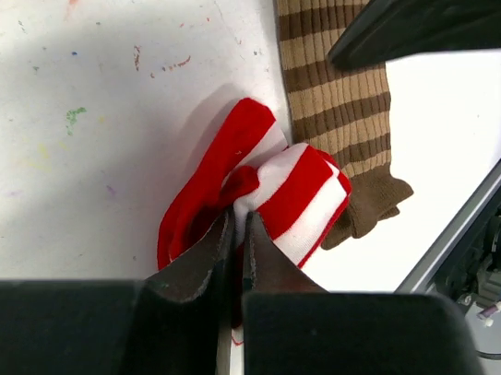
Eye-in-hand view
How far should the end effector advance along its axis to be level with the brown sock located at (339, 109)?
0.069 m
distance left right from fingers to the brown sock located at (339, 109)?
Right: 0.049 m
